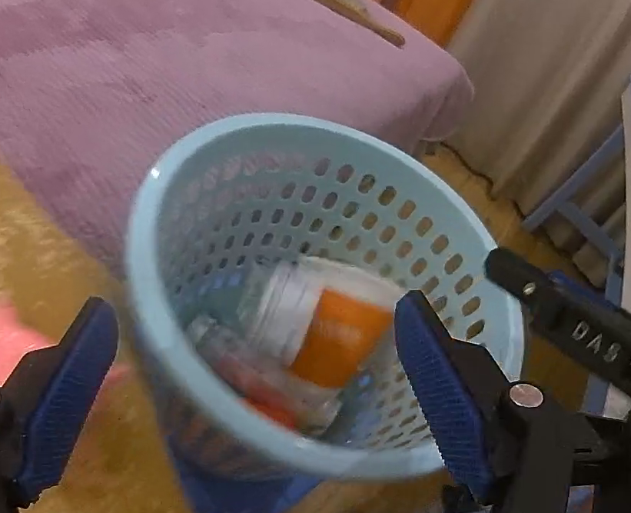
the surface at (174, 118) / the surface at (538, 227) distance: 5.1 feet.
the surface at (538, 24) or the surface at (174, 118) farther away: The surface at (538, 24).
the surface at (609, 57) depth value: 4.1 feet.
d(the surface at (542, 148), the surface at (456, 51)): 1.5 feet.
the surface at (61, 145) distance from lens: 1.5 feet.
